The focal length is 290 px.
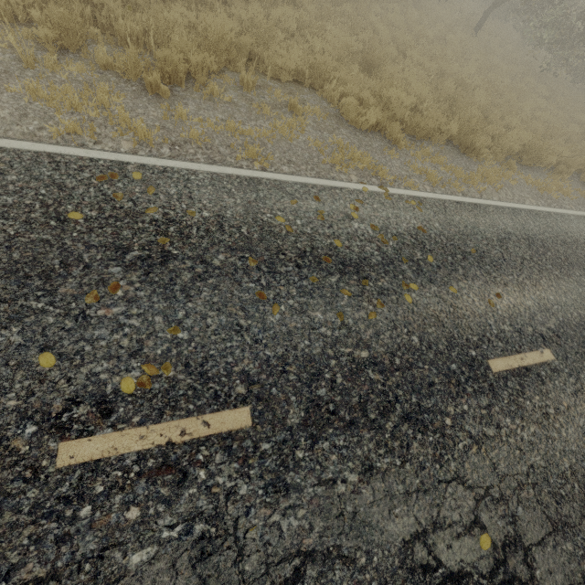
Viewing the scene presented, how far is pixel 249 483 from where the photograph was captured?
2.54 metres

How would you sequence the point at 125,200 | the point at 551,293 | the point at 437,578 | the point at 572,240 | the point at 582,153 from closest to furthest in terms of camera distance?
the point at 437,578, the point at 125,200, the point at 551,293, the point at 572,240, the point at 582,153

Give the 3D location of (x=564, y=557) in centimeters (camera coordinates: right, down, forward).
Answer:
(295, 287, 317)

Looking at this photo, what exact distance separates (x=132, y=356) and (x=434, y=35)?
18.4 m

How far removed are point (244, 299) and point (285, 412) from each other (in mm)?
1325

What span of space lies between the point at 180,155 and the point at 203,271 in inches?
91.4

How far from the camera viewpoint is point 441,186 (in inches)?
268

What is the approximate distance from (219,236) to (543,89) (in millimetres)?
19662

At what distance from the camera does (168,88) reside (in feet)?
17.8

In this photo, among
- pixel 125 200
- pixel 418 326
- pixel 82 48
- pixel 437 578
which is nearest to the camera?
pixel 437 578

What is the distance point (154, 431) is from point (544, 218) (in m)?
9.61

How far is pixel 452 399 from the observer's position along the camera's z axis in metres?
3.66

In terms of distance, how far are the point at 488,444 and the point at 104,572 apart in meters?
3.95

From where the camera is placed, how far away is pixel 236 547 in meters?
2.31

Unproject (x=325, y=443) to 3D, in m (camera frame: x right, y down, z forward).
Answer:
(0.33, 1.50, 2.91)

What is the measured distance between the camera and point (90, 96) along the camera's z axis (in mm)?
4660

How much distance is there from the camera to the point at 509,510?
10.5 feet

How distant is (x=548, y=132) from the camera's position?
36.6 feet

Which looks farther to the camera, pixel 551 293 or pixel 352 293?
pixel 551 293

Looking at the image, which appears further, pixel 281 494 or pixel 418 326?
pixel 418 326

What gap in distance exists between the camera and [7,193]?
3.20 meters

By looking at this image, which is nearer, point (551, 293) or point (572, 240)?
point (551, 293)

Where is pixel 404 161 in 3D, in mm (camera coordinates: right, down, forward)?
(2674, -3132, 6984)
